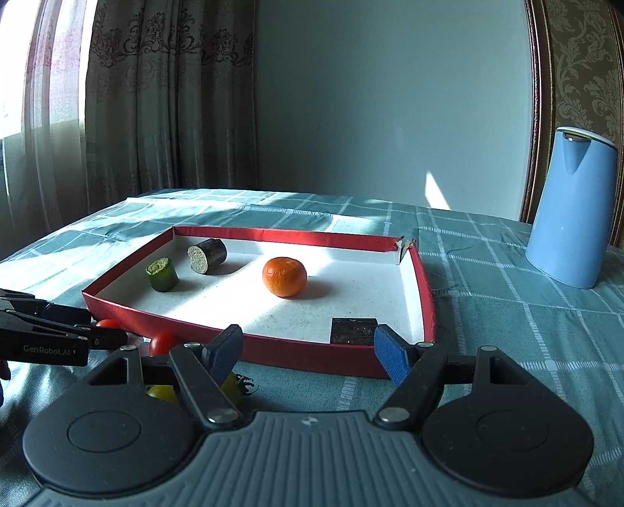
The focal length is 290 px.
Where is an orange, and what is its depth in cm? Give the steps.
Position in the image: (284, 277)
Edges: (262, 277), (307, 277)
Size in pixels = 307 - 262 = 45 px
Real size ~ 4.3 cm
Depth = focal length * real size / size in pixels = 290 * 4.3 / 45 = 27.7 cm
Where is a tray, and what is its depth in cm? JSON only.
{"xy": [358, 277], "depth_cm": 32.4}
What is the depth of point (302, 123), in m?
1.202
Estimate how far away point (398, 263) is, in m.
0.344
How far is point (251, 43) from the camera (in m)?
1.139
